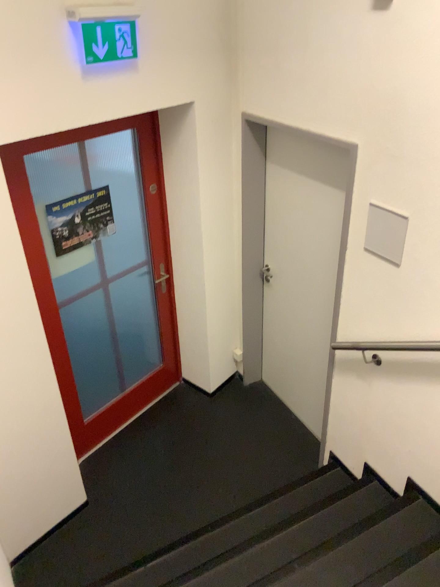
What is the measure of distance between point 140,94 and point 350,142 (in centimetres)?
102

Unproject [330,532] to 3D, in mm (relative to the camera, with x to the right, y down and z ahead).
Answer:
(518, 1143, 2275)

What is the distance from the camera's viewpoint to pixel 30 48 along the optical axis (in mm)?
1862

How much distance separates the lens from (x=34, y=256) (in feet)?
7.94

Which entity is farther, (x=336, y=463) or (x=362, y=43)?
(x=336, y=463)

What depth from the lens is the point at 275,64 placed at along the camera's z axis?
2.43m

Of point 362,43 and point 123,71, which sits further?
point 123,71

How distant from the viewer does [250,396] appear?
12.1ft

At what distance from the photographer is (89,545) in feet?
8.75

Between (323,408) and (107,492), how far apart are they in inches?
55.3

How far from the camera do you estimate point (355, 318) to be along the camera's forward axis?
239 cm

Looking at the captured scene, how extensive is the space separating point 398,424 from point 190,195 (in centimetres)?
170

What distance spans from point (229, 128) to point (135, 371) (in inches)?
70.4

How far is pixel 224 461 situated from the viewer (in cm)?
315

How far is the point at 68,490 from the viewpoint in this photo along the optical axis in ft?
9.05

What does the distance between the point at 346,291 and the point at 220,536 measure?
4.66 feet

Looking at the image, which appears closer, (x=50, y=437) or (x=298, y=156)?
(x=50, y=437)

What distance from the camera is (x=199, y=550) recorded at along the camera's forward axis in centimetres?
246

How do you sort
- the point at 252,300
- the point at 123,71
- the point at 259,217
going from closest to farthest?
the point at 123,71 → the point at 259,217 → the point at 252,300

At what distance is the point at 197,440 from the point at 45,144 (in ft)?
7.05

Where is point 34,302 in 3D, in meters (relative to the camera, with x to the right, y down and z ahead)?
(-0.84, 0.07, 2.21)

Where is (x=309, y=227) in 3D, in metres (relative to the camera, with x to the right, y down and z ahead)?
(0.52, -0.34, 2.78)

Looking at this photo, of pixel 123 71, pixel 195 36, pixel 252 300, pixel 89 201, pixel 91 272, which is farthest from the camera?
pixel 252 300
